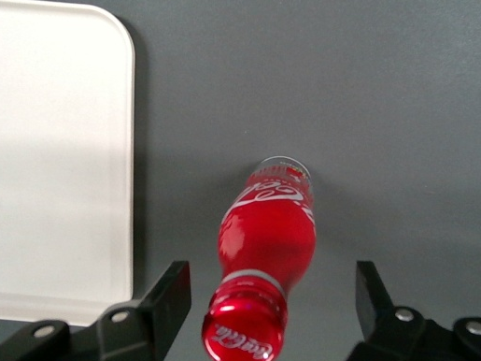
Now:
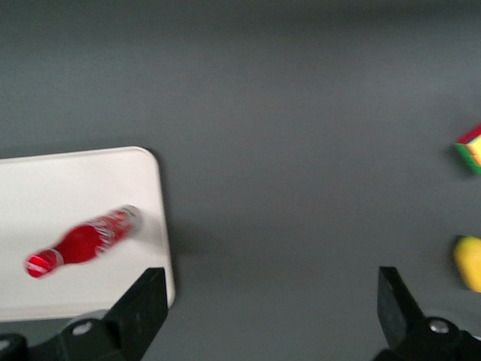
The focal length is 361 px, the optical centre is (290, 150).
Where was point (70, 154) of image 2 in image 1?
out of view
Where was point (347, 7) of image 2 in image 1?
out of view
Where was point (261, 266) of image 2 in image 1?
hidden
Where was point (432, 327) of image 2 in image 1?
on the gripper
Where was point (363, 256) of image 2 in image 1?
[476, 279]
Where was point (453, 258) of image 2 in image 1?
out of view
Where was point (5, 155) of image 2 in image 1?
out of view
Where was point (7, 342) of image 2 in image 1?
on the gripper
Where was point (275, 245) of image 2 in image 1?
[326, 236]
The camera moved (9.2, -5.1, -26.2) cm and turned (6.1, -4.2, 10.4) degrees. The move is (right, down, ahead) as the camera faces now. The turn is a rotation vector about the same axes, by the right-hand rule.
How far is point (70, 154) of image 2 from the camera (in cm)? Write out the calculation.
Match in image 1: out of view, so can't triangulate
Depth ≈ 57.1 cm
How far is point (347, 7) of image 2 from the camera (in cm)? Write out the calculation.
Match in image 1: out of view, so can't triangulate
Depth ≈ 53.1 cm
